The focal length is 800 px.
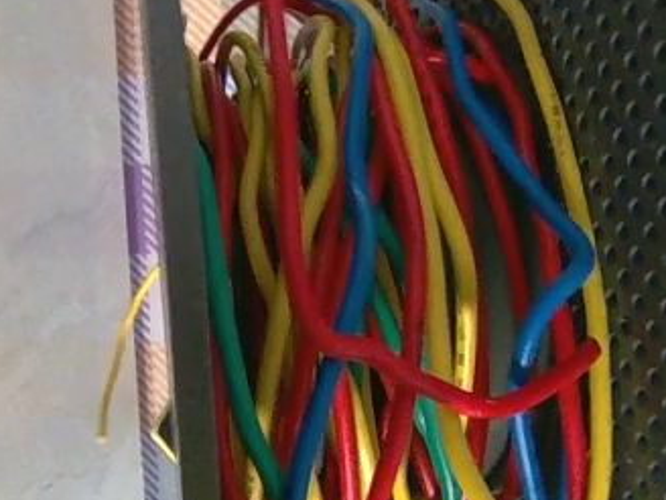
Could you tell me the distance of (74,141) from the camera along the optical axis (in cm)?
58.5

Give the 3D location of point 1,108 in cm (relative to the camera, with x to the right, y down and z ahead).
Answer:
(-20.8, -9.0, 48.1)

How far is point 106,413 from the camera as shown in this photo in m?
0.609

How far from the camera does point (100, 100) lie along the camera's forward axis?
639 mm

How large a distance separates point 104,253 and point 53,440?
0.167 meters

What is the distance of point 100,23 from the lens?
0.645 metres

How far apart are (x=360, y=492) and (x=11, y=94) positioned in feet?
1.478

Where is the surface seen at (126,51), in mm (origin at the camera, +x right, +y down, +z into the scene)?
(-196, -188, 746)

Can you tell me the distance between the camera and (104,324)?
2.063ft

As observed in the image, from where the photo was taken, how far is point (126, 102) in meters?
0.730

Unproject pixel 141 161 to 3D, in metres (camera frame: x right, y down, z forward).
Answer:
(-0.187, -0.086, 0.763)

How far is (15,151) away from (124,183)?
0.198m

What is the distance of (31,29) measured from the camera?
524 millimetres

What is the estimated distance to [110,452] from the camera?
63.1 centimetres

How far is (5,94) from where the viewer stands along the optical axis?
1.590 feet

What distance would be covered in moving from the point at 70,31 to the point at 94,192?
12.4 centimetres
